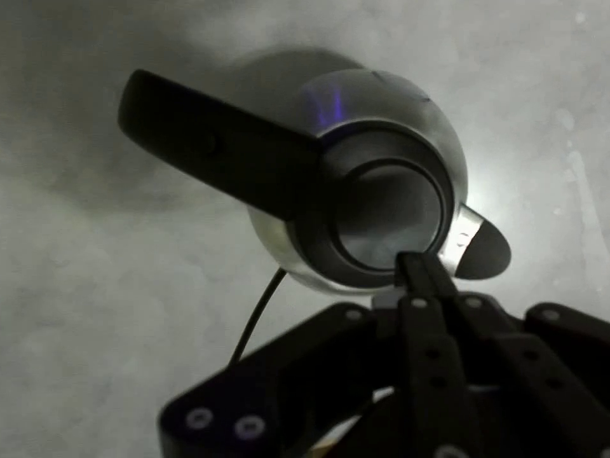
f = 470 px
Q1. Ranking the surface at [333, 179] and the surface at [114, 362] by distance from the camera, which comes out farther? Use a full sentence.
A1. Of the surface at [333, 179] and the surface at [114, 362], the one farther from the camera is the surface at [114, 362].

Q2. Ranking the surface at [356, 60] and the surface at [46, 351] by distance from the camera, which comes out farther? Use a full sentence.
A2. Of the surface at [356, 60] and the surface at [46, 351], the one farther from the camera is the surface at [46, 351].

Q3. Ranking the surface at [324, 98] and the surface at [241, 330] by distance from the camera, which comes out farther? Use a full sentence.
A3. Of the surface at [324, 98] and the surface at [241, 330], the one farther from the camera is the surface at [241, 330].

Q4. How much is the distance from the surface at [114, 362] to the surface at [241, 330]? Use a full sentence.
A4. Measured in 3D, the distance from the surface at [114, 362] to the surface at [241, 330] is 13.9 cm.

Q5. Need depth of the surface at [115, 267] from the camera. Use a full sentence.
A5. The camera sees the surface at [115, 267] at a depth of 47.5 cm.

Q6. Estimate the distance that separates the surface at [115, 267] and the surface at [333, 179]. Use a full sentence.
A6. A straight line from the surface at [115, 267] to the surface at [333, 179] would be 34.3 cm long.

Q7. How far off is the surface at [46, 351] from the surface at [356, 60]? Use a full sentence.
A7. The surface at [46, 351] lies at a distance from the surface at [356, 60] of about 42.6 cm.

